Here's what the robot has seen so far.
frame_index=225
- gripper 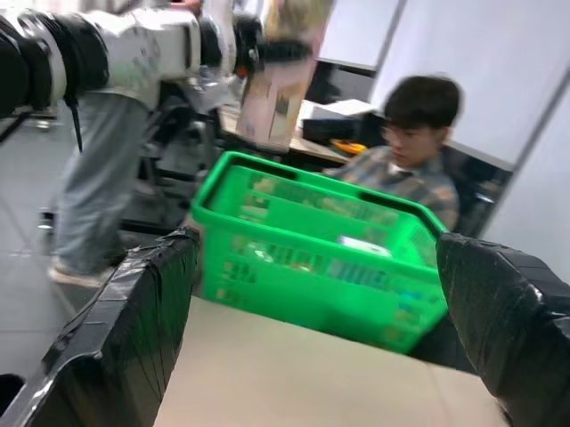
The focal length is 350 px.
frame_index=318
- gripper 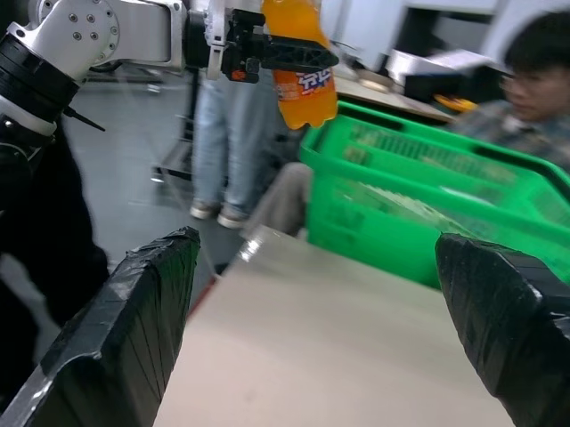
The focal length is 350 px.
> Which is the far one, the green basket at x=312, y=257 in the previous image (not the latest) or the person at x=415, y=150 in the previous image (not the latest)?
person
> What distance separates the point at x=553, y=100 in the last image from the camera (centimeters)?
84.3
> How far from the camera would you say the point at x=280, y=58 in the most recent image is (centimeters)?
32.7
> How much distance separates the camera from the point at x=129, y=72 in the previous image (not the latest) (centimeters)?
32.5
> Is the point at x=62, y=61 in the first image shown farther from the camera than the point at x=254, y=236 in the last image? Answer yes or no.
No
